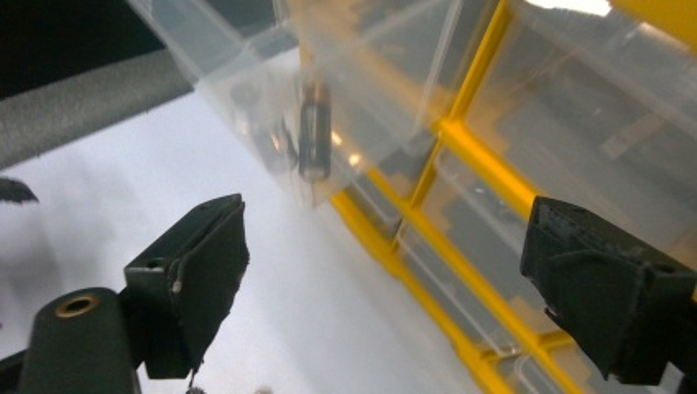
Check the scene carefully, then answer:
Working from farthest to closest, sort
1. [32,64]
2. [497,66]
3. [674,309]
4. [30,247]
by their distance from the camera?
[32,64]
[30,247]
[497,66]
[674,309]

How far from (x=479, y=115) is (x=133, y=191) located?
1.234 ft

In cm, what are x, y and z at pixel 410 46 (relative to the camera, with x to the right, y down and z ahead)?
(2.0, -4.8, 11.5)

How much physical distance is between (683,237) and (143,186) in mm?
442

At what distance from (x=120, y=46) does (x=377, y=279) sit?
49.00 inches

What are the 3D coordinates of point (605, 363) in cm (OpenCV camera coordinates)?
(5.0, 3.3, 6.9)

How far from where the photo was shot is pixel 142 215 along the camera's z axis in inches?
15.00

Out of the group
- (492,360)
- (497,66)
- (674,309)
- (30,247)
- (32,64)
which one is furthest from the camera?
(32,64)

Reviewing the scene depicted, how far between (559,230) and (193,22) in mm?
112

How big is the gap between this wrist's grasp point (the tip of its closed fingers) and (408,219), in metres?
0.163

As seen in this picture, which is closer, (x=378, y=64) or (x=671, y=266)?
(x=671, y=266)

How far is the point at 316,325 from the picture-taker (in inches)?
13.30

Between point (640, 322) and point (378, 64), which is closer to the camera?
point (640, 322)

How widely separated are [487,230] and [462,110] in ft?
0.241

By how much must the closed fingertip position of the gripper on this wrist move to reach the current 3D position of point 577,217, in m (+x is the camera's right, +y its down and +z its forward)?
(0.043, -0.002, -0.033)

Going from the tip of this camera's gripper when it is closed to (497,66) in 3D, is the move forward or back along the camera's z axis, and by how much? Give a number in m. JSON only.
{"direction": "forward", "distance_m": 0.036}

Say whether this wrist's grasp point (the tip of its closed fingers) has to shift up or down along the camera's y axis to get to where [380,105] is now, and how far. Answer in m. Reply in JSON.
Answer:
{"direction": "up", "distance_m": 0.041}

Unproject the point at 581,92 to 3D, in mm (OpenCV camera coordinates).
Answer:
(83, -37, 126)

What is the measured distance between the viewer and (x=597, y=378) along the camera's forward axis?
19.7 cm

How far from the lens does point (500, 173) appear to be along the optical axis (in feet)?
0.563

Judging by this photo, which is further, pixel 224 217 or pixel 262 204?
pixel 262 204

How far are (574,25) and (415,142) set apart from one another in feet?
0.334

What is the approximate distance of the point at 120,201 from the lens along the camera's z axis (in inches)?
15.27

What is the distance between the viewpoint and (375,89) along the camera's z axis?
0.123 metres

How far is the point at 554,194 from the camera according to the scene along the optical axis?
0.158m

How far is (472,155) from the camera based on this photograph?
17.9 cm

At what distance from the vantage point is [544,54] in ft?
0.422
